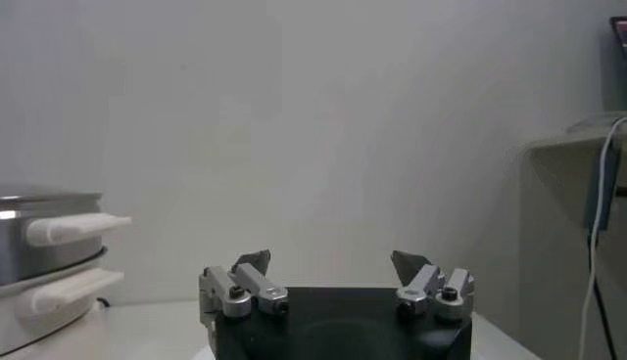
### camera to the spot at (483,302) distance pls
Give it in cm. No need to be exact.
approximately 75 cm

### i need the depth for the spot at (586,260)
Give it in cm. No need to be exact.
approximately 78 cm

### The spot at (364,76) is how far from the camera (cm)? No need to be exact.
approximately 70 cm

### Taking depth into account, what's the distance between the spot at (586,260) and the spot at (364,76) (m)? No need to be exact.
approximately 0.69 m

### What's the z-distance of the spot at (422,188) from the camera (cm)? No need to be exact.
approximately 72 cm

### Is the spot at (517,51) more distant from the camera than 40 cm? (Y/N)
Y

